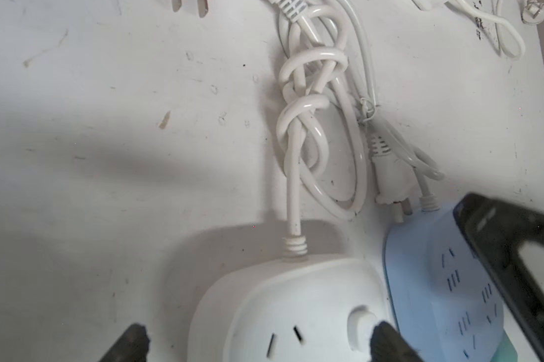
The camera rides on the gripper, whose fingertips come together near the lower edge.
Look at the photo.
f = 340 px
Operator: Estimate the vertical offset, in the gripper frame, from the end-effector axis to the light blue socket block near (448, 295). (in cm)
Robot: Down by 7.8 cm
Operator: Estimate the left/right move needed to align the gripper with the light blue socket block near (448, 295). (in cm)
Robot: Right by 11.7 cm
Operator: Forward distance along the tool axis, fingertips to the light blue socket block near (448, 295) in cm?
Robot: 8.0 cm
